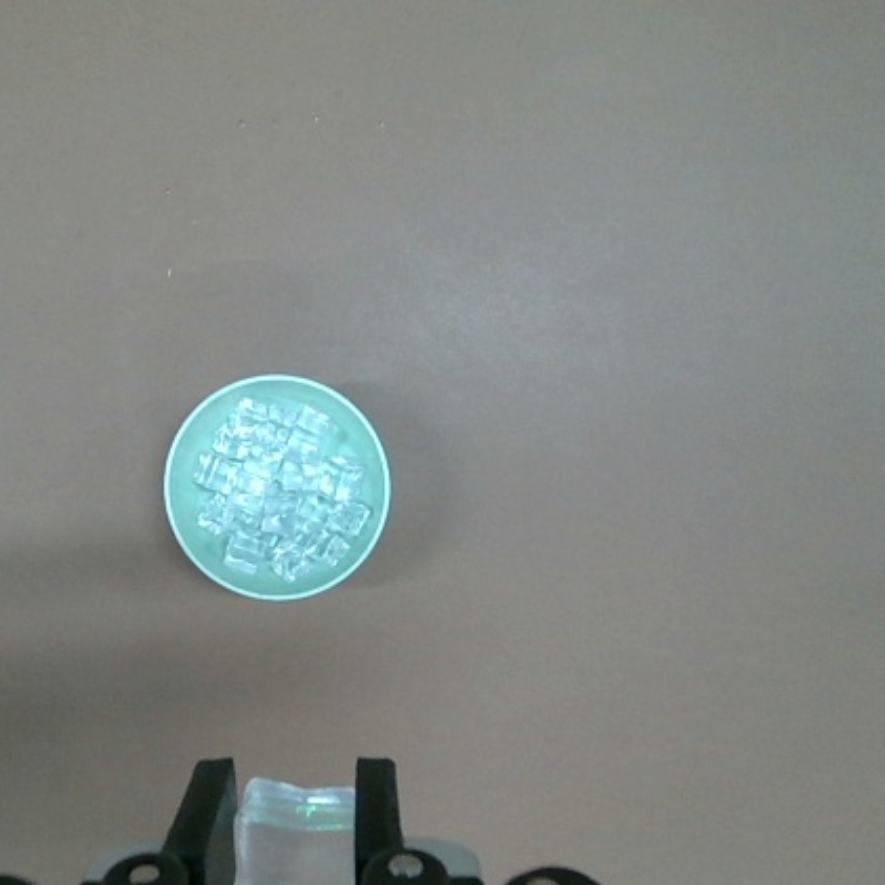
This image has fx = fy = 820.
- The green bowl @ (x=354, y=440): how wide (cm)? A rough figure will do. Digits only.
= 13
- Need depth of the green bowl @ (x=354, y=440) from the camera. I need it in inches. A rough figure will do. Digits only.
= 20
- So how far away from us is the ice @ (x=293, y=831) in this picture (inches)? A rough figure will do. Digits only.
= 6
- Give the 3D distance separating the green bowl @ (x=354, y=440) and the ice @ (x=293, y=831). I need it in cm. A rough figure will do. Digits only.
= 37
